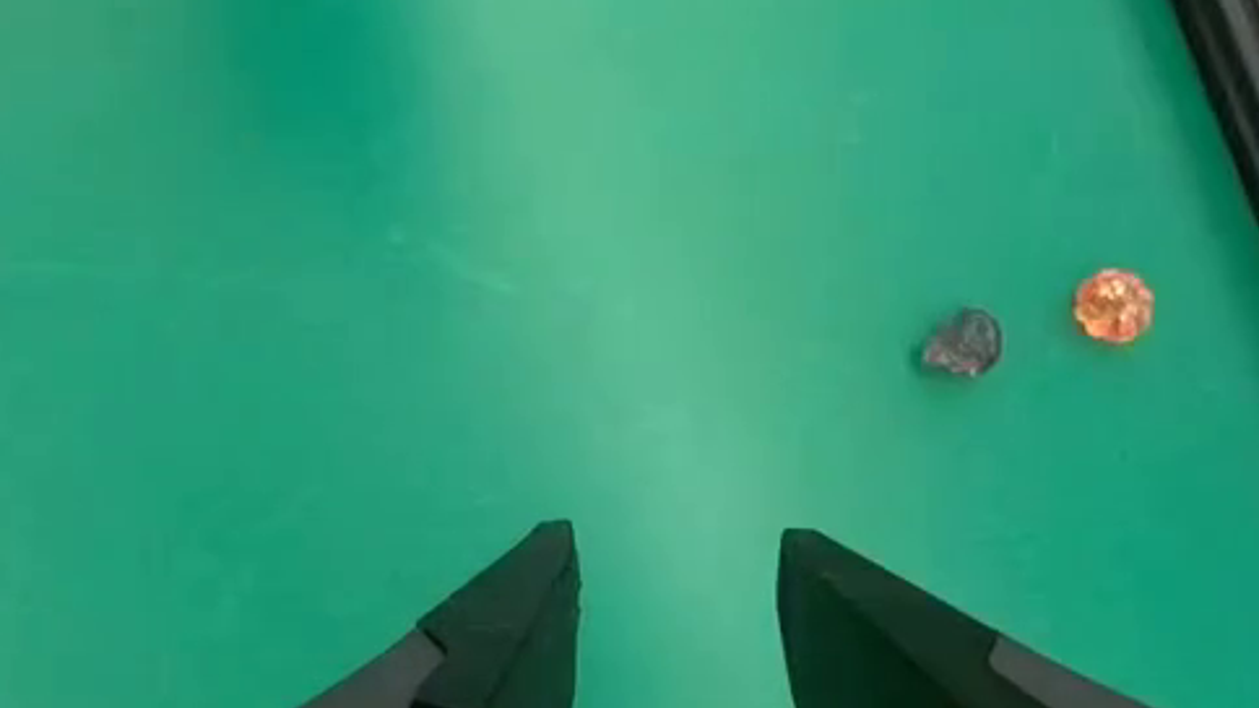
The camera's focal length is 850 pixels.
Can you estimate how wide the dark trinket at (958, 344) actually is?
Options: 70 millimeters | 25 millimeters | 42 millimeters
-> 25 millimeters
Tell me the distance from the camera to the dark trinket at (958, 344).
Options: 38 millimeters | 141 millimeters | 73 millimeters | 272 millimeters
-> 272 millimeters
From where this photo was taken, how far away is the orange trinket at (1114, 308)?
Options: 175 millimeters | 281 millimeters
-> 281 millimeters
